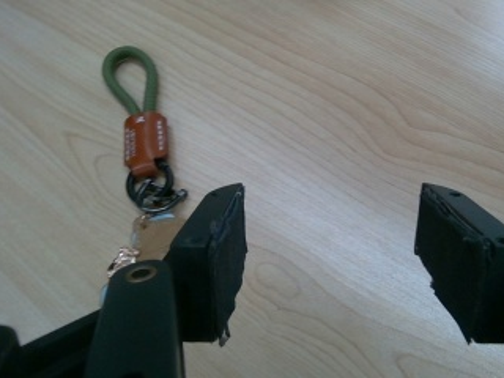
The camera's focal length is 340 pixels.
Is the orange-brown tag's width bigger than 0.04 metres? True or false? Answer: False.
